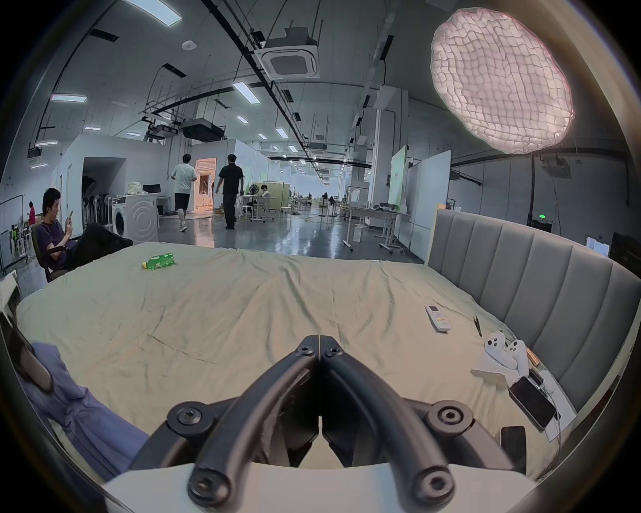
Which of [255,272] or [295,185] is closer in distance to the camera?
[255,272]

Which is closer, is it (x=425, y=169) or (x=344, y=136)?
(x=425, y=169)

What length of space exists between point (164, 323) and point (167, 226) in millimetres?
5420

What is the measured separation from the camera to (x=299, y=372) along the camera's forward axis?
0.241ft

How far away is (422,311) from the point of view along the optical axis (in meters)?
0.561

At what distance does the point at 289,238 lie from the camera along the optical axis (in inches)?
146.62

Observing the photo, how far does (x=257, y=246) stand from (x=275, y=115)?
5821mm

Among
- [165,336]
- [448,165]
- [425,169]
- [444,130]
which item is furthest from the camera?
[444,130]

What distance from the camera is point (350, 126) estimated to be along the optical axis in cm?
639.2

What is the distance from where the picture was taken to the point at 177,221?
4.695 m

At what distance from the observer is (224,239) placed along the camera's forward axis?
3343mm

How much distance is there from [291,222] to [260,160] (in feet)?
11.318

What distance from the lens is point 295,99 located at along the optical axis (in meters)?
5.321

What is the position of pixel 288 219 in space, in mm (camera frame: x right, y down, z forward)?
(-1011, -1172, 5883)

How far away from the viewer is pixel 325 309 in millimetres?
548

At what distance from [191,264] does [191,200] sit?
7371mm

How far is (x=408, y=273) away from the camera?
901 millimetres

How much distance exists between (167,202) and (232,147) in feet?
10.638

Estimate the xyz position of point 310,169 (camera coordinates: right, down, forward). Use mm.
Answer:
(-399, -3315, 6711)

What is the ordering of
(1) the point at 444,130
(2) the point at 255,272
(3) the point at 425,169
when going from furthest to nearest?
(1) the point at 444,130, (3) the point at 425,169, (2) the point at 255,272

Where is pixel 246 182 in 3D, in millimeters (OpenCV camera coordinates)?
(-2847, -2875, 6596)

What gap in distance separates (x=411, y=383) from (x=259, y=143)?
838.9 cm

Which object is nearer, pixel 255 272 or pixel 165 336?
pixel 165 336
